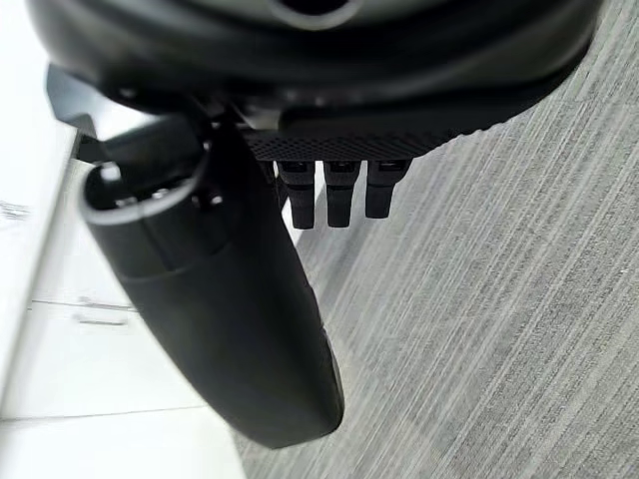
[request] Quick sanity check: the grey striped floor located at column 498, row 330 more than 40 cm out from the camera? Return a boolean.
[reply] true
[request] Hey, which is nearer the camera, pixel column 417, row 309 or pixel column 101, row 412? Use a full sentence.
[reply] In the comparison between pixel column 417, row 309 and pixel column 101, row 412, the closer to the camera is pixel column 417, row 309.
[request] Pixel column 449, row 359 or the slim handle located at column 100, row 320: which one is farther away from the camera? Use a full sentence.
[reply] Comparing how far pixel column 449, row 359 and the slim handle located at column 100, row 320 are from the camera, the farther is the slim handle located at column 100, row 320.
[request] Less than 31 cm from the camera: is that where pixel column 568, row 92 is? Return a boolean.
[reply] false
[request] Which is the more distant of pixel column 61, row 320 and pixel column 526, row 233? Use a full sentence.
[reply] Of pixel column 61, row 320 and pixel column 526, row 233, the one farther from the camera is pixel column 61, row 320.
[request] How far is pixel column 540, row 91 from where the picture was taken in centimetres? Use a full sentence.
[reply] The range from the camera to pixel column 540, row 91 is 5.2 cm.
